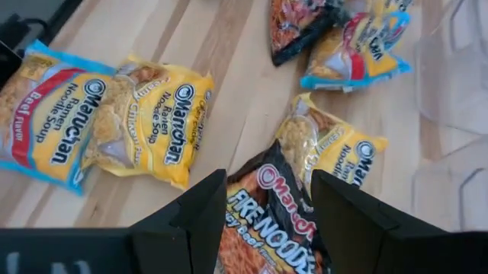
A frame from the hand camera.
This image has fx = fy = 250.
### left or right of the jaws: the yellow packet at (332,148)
Horizontally, the yellow packet at (332,148) is offset from the gripper to the right.

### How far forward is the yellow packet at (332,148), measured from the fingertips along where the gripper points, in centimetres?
The yellow packet at (332,148) lies ahead of the gripper tips, along the gripper axis, by 14.7 centimetres.

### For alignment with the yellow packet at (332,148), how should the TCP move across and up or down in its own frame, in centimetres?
The alignment correction needed for the yellow packet at (332,148) in the gripper frame is 7.8 centimetres right and 4.7 centimetres down.

